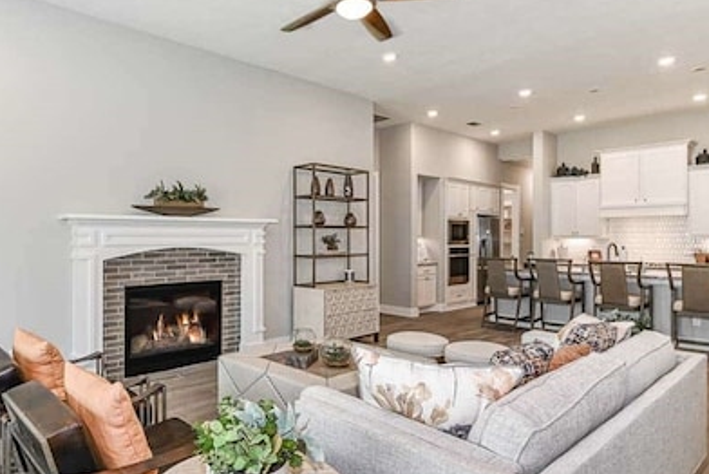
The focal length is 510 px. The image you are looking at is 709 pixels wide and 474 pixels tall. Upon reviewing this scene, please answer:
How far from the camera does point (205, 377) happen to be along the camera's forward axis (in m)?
4.56

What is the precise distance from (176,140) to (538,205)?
661 cm

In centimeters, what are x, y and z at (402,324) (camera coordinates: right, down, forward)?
(66, 131, 774)

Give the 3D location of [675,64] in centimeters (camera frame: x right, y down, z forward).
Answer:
(335, -183, 604)

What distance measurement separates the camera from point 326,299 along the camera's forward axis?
224 inches

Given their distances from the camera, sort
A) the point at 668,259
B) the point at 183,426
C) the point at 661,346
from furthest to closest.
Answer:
1. the point at 668,259
2. the point at 661,346
3. the point at 183,426

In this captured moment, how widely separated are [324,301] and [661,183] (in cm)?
552

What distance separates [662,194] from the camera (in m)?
8.13

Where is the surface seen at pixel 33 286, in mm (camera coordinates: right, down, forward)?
(-2575, 401, 3737)

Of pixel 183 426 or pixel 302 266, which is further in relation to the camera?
pixel 302 266

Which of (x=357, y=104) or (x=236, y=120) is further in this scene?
(x=357, y=104)

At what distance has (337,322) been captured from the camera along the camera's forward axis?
582 cm

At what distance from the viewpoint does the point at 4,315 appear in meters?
3.58

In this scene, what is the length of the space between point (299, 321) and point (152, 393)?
3.51 meters

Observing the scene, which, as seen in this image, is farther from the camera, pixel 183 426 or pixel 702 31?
pixel 702 31

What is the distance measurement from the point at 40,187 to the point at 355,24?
3028 millimetres

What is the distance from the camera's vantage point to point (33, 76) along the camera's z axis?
374 centimetres

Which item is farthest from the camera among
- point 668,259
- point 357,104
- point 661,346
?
point 668,259

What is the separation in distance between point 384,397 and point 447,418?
9.3 inches

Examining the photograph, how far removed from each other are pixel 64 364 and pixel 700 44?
6123 mm

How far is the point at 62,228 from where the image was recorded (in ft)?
12.8

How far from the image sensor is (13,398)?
1641 millimetres

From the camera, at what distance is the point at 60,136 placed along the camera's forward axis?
391 centimetres
